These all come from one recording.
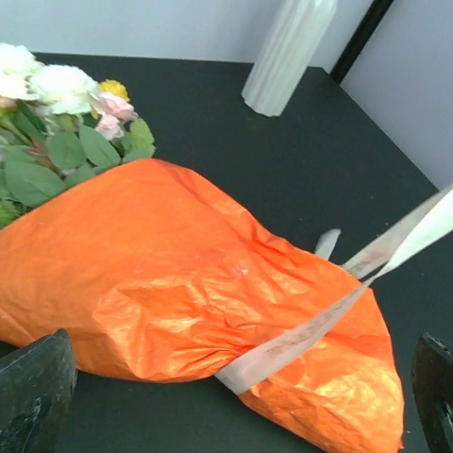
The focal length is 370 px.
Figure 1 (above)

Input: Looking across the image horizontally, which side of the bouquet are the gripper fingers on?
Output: right
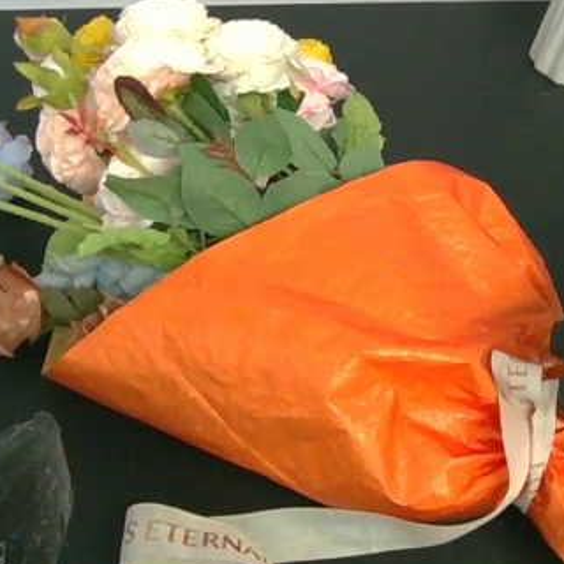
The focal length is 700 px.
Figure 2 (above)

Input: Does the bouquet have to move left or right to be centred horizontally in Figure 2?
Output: left
